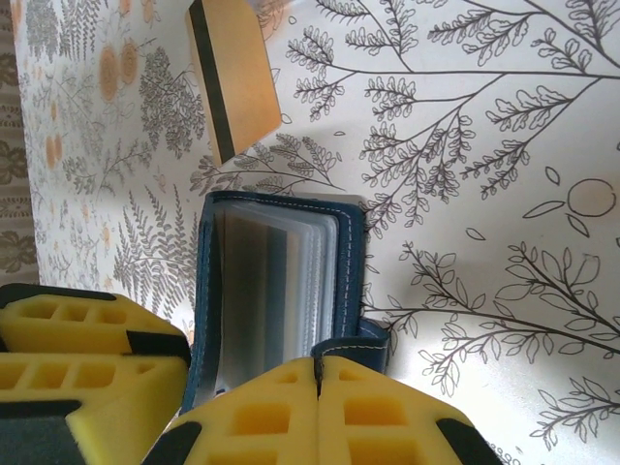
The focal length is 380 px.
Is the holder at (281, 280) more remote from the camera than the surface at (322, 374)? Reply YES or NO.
YES
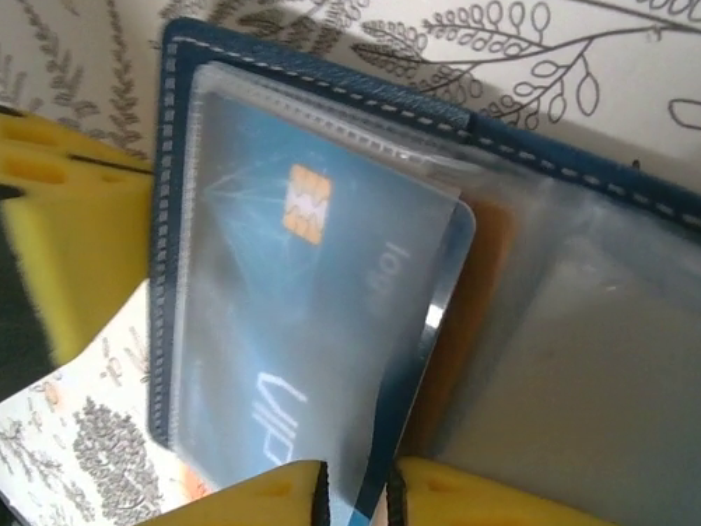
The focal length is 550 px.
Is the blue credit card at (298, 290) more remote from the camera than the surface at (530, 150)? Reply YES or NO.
YES
